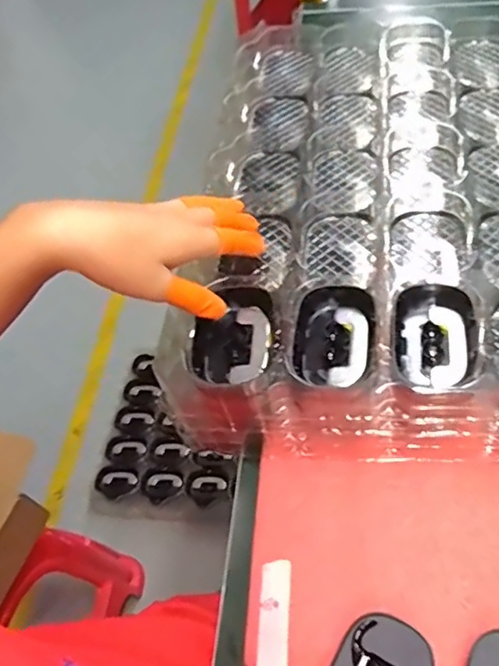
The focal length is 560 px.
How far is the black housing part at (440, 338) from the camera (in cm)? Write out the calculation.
Edges: (436, 284), (436, 392)
Actual size ≈ 7.9 cm
Apparent size = 392 - 284 = 108 px
Depth = focal length * actual size / apparent size = 560 * 7.9 / 108 = 41.0 cm
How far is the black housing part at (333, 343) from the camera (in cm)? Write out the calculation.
Edges: (333, 286), (333, 388)
Actual size ≈ 7.6 cm
Apparent size = 388 - 286 = 102 px
Depth = focal length * actual size / apparent size = 560 * 7.6 / 102 = 41.7 cm
